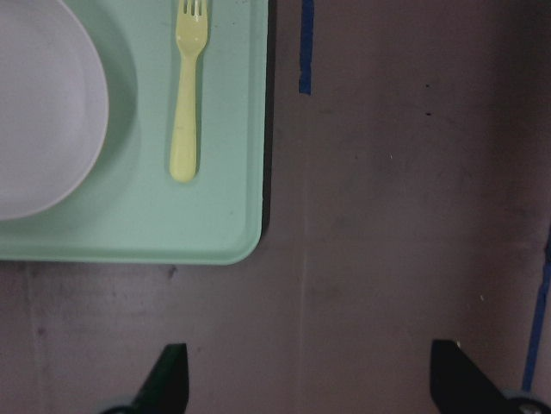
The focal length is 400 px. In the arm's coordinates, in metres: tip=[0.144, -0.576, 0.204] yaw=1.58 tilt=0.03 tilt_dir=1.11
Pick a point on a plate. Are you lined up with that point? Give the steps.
Plate: pixel (54, 103)
Going straight down, the gripper lands at: (284, 242)
Error right in the picture ~ -0.190 m
Error up in the picture ~ 0.126 m
Picture right, in the arm's axes = (cos(yaw), sin(yaw)) = (cos(1.58), sin(1.58)) = (-0.009, 1.000)
Picture up, in the arm's axes = (-sin(yaw), cos(yaw)) = (-1.000, -0.009)
Move = error right * picture right + error up * picture up = -0.190 * (-0.009, 1.000) + 0.126 * (-1.000, -0.009) = (-0.124, -0.191) m
Goal = tip + move = (0.144, -0.576) + (-0.124, -0.191) = (0.020, -0.767) m
Length of the move = sqrt((-0.124)**2 + (-0.191)**2) = 0.228 m
Lined up (within 0.02 m)? 0.228 >= 0.02, so no
